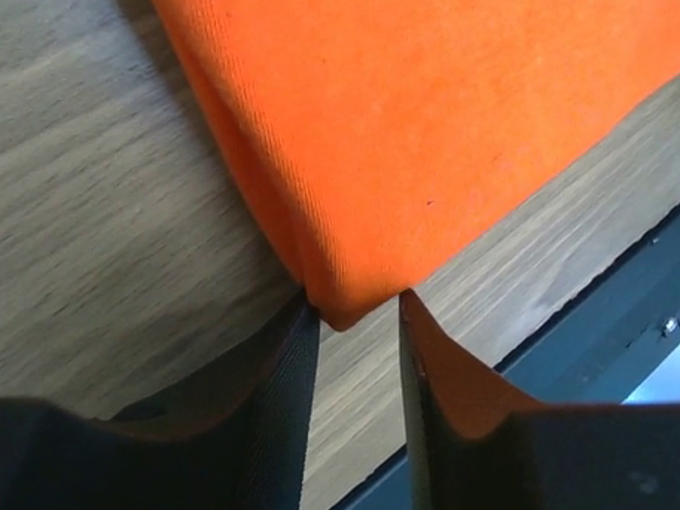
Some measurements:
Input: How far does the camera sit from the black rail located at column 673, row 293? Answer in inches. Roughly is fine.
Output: 12 inches or so.
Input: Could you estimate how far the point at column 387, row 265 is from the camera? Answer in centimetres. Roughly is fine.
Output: 14 centimetres, roughly.
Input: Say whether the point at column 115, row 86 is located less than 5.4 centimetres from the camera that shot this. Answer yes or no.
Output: no
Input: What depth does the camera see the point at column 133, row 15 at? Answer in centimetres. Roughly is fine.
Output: Estimated at 10 centimetres.
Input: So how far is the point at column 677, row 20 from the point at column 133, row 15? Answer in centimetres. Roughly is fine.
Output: That's roughly 16 centimetres.
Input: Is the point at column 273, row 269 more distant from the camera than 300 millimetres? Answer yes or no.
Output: no
